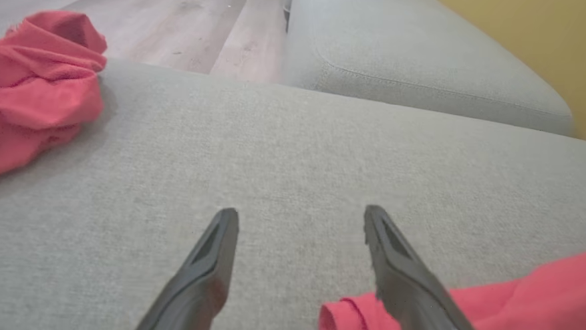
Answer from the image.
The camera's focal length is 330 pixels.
What's the z-distance of the pale wood floor located at (139, 1) from the camera?
approx. 68.9 inches
Find the depth of pixel (515, 288).
approx. 6.7 inches
What's the depth of pixel (158, 190) in this frame?
approx. 8.0 inches
At what distance from the camera does pixel (355, 39) appear?
approx. 25.1 inches
From the camera's viewpoint, is pixel (508, 29) closer in than pixel (442, 240)? Answer yes or no.
no
